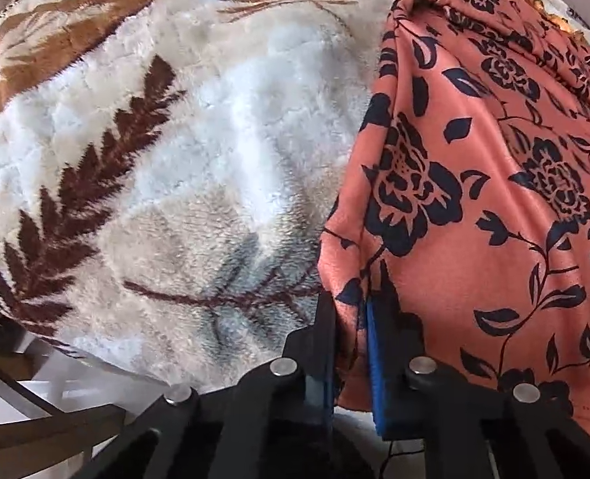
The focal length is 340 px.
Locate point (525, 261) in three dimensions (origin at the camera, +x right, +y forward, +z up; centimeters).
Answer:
(11.3, 14.0, -1.3)

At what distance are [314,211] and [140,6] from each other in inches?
7.26

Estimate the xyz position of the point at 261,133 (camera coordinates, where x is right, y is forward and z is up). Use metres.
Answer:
(-0.016, 0.148, 0.048)

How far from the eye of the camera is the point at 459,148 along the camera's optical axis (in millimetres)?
157

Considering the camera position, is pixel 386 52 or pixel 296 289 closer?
pixel 296 289

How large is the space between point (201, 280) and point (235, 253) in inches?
0.71

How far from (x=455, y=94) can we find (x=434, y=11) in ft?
0.40

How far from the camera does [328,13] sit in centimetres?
16.4

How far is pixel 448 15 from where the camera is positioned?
0.22 m

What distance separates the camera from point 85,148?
13.9 centimetres

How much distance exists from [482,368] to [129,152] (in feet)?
0.61

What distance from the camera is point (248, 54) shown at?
0.16 metres

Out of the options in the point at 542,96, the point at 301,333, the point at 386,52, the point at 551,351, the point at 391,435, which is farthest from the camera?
the point at 542,96

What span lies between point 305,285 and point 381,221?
0.04m

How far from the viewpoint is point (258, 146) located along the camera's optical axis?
0.15 metres

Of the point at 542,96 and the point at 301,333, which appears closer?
the point at 301,333

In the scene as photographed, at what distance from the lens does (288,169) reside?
147 millimetres

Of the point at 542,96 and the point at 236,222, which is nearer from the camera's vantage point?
the point at 236,222

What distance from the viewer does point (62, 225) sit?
131 mm

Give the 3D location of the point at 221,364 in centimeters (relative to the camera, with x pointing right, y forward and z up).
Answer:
(-3.2, 13.6, -5.3)

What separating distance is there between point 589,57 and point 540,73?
179 millimetres

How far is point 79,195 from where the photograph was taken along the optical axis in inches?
5.28

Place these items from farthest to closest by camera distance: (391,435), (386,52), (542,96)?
(542,96)
(386,52)
(391,435)
